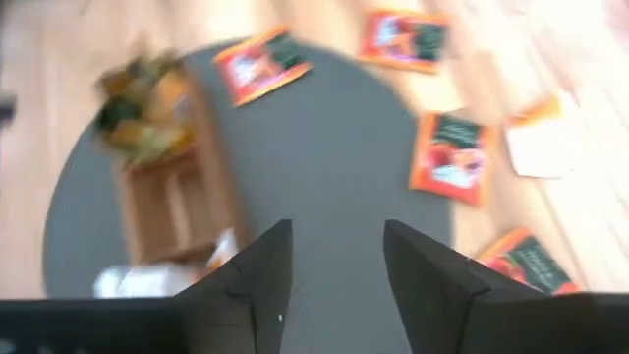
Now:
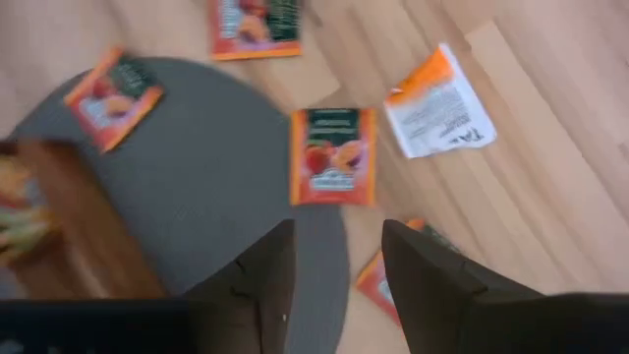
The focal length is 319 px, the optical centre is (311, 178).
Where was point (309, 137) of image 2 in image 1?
[434, 136]
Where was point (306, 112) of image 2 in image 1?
[435, 117]
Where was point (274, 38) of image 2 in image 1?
[419, 56]
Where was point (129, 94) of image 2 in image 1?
[277, 65]
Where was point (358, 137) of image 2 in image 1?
[478, 147]
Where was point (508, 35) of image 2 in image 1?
[611, 100]
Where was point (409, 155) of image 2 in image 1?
[519, 173]
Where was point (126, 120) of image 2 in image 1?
[266, 83]
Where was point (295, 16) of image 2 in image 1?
[438, 45]
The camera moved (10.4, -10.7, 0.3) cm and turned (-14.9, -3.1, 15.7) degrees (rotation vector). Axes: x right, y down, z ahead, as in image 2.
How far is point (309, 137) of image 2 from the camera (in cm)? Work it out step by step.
Match in image 1: (434, 136)
Lens distortion: small
Corrected for the turn = (434, 136) rotated by (14.9, 3.1, -15.7) degrees = (436, 6)
Shift in y = 6 - 137 = -131 px
Pixels from centre = 6 - 178 = -172 px
Depth = (focal length × move down - pixels from centre × move ahead) / shift = (319 × (-10.7) - (-172) × 0.3) / (-131) = (-3413.3 - (-51.6)) / (-131) = -3361.7 / (-131) = 25.7 cm
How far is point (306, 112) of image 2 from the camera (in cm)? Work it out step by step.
Match in image 1: (435, 117)
Lens distortion: small
Corrected for the turn = (435, 117) rotated by (14.9, 3.1, -15.7) degrees = (433, -17)
Shift in y = -17 - 112 = -129 px
Pixels from centre = -17 - 178 = -195 px
Depth = (focal length × move down - pixels from centre × move ahead) / shift = (319 × (-10.7) - (-195) × 0.3) / (-129) = (-3413.3 - (-58.5)) / (-129) = -3354.8 / (-129) = 26.0 cm
